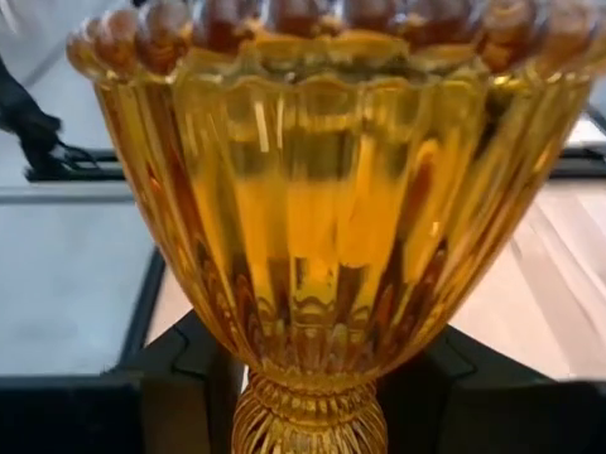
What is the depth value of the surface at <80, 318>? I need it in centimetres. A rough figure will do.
About 143 cm
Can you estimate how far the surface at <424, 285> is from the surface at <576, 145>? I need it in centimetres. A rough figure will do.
About 83 cm
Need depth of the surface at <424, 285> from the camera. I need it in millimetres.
About 63 mm
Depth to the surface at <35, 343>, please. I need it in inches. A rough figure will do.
About 53 in
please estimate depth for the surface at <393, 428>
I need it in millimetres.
About 80 mm
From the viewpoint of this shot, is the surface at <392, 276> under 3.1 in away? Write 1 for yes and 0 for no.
1
